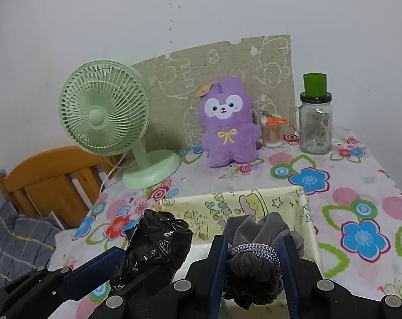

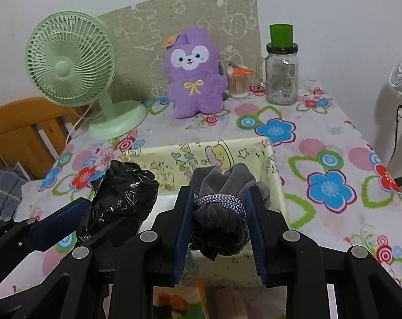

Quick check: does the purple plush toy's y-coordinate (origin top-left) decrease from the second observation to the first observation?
no
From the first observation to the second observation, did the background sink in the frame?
no
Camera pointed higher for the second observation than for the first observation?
no
